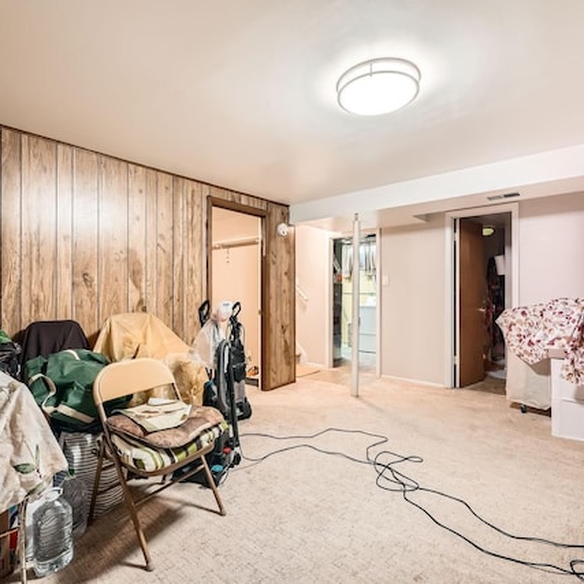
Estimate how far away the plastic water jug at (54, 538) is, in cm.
156.2
